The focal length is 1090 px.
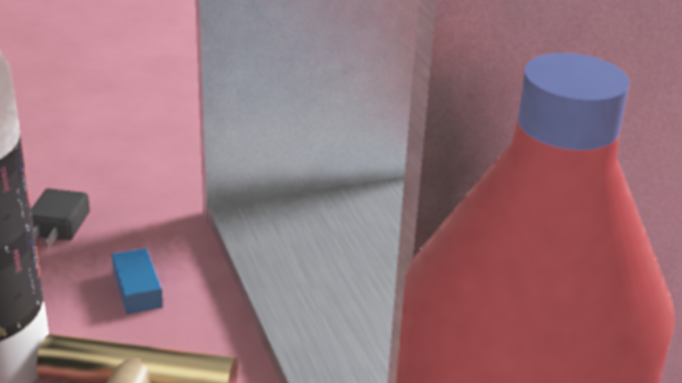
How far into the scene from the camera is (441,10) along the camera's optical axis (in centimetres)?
35.8

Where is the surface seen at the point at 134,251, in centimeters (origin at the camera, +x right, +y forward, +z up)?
(-13.6, 73.3, -4.0)

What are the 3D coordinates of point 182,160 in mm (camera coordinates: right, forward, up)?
(-123, 866, 24)

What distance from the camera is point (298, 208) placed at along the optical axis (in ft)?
2.588

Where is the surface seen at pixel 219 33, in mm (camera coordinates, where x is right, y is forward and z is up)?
(-78, 721, 102)

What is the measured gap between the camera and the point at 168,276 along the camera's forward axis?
738 millimetres

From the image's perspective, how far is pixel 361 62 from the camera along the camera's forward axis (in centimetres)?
76.7

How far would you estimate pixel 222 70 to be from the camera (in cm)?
73.5

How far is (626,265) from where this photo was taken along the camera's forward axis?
318 mm

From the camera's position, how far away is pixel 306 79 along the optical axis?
760 millimetres

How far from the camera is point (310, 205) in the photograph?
2.600 ft

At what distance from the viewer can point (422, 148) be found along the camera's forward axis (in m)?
0.385
